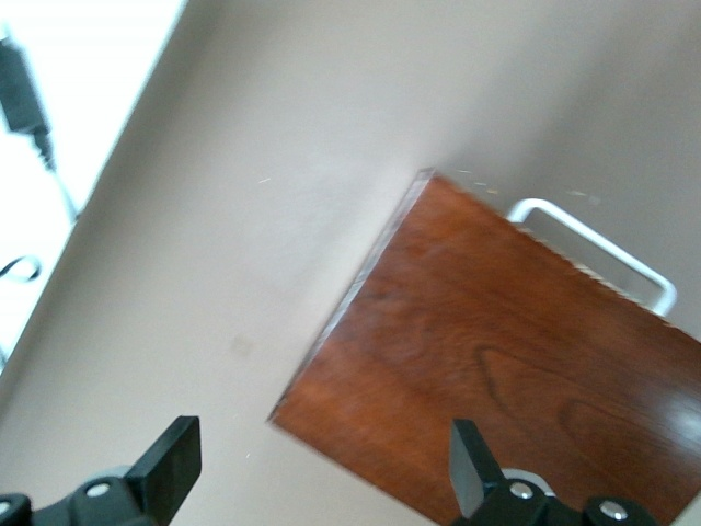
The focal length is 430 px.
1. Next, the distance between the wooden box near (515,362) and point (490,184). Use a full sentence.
The distance of the wooden box near (515,362) from point (490,184) is about 25.6 centimeters.
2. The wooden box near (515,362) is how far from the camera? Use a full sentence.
The distance between the lens and the wooden box near (515,362) is 34.7 centimeters.
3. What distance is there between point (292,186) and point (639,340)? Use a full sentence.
The 3D distance between point (292,186) and point (639,340) comes to 40.5 centimeters.
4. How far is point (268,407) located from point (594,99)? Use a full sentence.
The distance separating point (268,407) and point (594,99) is roughly 57.8 centimeters.
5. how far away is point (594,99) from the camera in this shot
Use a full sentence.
In this image, the depth of point (594,99) is roughly 49.9 centimeters.
